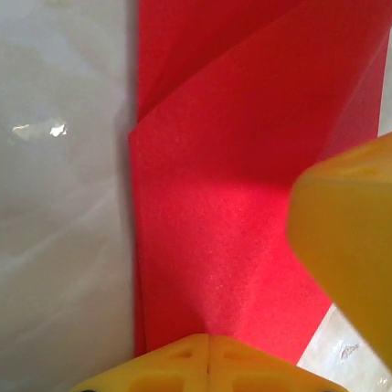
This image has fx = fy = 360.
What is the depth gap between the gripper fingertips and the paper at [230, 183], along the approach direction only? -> Estimated 14 mm.
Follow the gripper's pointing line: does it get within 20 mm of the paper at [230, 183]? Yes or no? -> No
